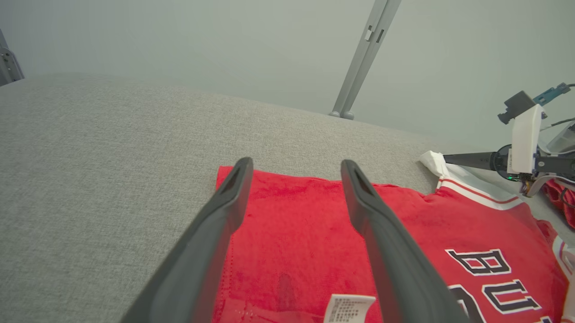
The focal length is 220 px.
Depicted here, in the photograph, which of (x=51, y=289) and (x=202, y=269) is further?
(x=51, y=289)

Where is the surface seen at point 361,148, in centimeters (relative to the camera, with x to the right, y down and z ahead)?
(10.7, -0.8, 31.5)

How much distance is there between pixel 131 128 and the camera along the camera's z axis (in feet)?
0.773

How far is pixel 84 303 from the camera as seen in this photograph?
119mm

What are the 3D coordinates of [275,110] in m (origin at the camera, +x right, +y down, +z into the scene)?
(-0.019, -0.071, 0.360)

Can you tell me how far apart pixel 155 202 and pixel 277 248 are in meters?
0.106

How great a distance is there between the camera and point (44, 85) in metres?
0.271

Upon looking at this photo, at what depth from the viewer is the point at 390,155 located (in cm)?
32.2

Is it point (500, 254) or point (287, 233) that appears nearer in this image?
point (287, 233)

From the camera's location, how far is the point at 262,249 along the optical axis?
0.164 meters

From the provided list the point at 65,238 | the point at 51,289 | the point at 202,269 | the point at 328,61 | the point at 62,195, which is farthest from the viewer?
the point at 328,61

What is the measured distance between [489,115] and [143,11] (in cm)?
111.9

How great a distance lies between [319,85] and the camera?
657 mm

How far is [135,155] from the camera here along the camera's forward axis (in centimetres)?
20.7

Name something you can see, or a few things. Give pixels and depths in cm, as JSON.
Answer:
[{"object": "garment", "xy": [292, 224], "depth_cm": 18.6}, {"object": "metal post", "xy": [364, 58], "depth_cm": 62.2}]

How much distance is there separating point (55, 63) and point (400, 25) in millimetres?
946

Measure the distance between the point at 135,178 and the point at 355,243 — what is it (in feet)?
0.650

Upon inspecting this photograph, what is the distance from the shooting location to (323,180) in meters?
0.230
